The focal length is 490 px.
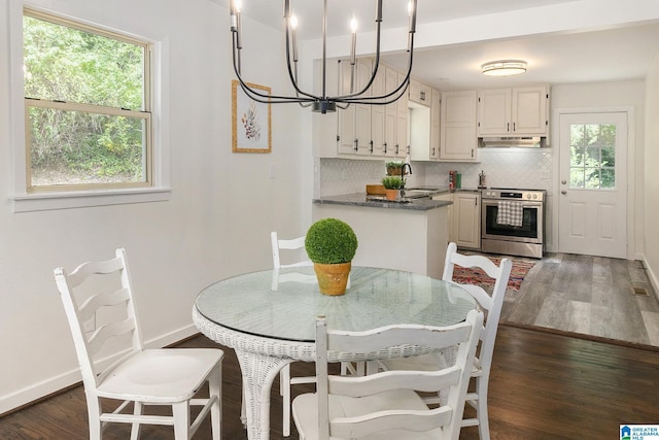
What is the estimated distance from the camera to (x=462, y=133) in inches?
288

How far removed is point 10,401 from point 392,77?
451 centimetres

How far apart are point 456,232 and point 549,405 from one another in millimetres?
4811

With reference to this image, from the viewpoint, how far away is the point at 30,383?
253cm

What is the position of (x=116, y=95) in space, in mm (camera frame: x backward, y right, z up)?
(-2939, -1267, 742)

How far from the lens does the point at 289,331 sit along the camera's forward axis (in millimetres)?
1562

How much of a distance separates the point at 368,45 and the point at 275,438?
308cm

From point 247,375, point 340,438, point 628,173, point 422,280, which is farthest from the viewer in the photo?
point 628,173

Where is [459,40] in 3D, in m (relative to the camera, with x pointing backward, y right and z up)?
(-3.70, 0.98, 1.34)

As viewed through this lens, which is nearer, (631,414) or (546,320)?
(631,414)

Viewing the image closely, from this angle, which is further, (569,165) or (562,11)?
(569,165)

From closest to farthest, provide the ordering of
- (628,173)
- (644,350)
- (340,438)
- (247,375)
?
(340,438), (247,375), (644,350), (628,173)

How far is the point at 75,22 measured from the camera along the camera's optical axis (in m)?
2.66

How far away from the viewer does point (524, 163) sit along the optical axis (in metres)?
7.20

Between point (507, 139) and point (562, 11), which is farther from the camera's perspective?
point (507, 139)

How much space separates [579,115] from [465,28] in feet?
12.9

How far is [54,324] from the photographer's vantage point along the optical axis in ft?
8.60

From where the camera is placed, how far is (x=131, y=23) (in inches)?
114

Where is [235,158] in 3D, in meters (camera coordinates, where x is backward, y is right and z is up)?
(-3.73, -0.71, 0.47)

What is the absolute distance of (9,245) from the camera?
2.40 meters

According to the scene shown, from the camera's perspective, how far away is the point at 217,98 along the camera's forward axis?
355 cm

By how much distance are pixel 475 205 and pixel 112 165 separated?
17.6 ft

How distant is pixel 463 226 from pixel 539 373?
14.4 feet
